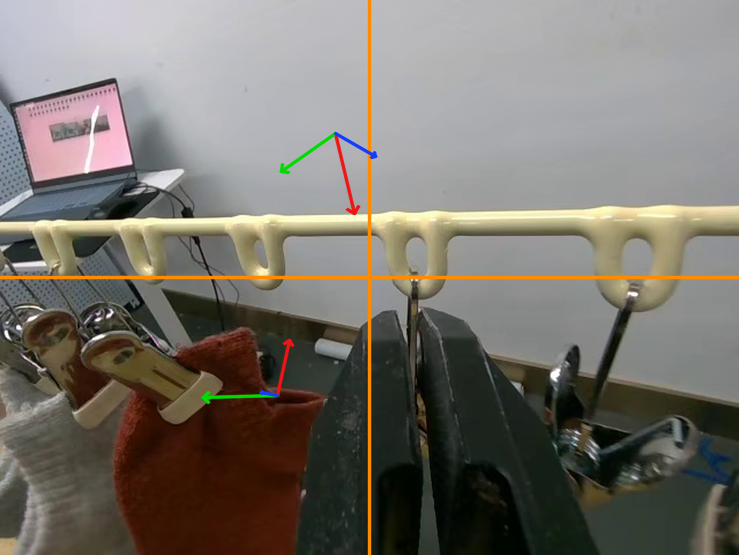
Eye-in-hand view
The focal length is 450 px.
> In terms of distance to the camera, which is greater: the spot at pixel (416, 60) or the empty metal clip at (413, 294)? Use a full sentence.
Between the empty metal clip at (413, 294) and the spot at pixel (416, 60), the one that lies farther from the camera is the spot at pixel (416, 60).
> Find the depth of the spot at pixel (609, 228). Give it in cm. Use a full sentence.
From where the picture was taken, the spot at pixel (609, 228) is about 9.2cm away.
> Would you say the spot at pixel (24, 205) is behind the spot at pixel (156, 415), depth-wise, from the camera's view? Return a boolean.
true
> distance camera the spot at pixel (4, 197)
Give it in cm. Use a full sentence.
The estimated depth of the spot at pixel (4, 197) from the camera is 126.9cm.
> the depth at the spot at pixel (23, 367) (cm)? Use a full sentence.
In this image, the depth of the spot at pixel (23, 367) is roughly 15.1cm.
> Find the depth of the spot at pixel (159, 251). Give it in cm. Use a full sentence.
Relative to the camera, the spot at pixel (159, 251) sits at a depth of 13.5cm.
